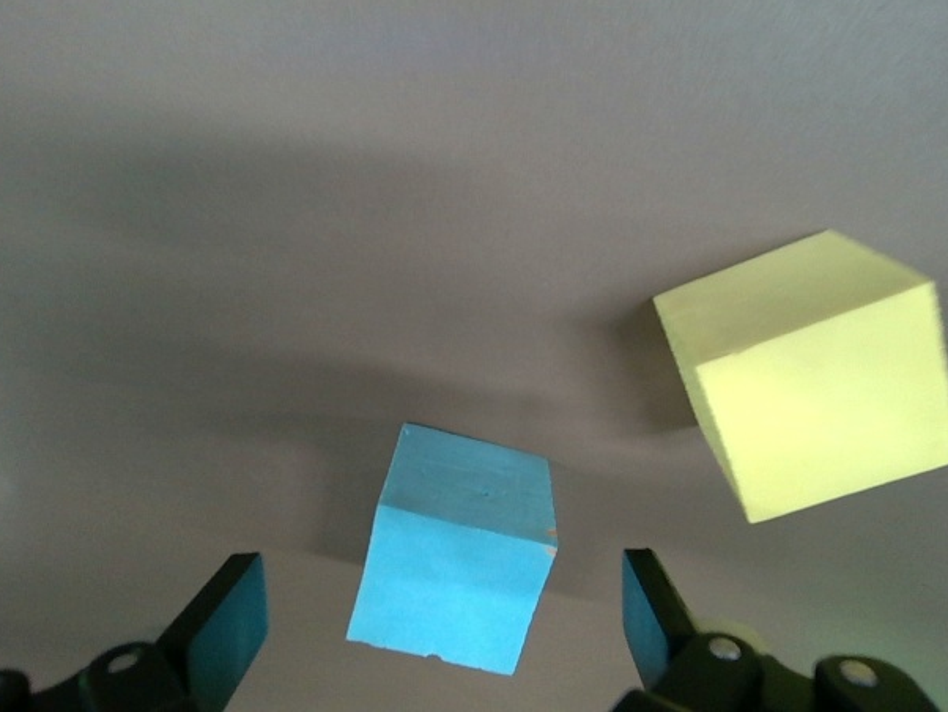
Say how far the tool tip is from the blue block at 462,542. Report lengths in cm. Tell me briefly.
3.3 cm in a straight line.

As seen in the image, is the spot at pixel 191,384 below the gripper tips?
No.

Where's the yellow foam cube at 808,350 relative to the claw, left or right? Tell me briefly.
Hmm, right.

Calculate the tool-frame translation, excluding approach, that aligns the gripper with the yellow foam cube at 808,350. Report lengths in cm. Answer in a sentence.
It's 9.9 cm right and 5.5 cm up.

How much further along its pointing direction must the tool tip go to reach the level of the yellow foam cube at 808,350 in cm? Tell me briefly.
Roughly 0.7 cm.

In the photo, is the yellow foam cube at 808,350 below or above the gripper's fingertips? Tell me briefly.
In the photo, the yellow foam cube at 808,350 is above the gripper's fingertips.

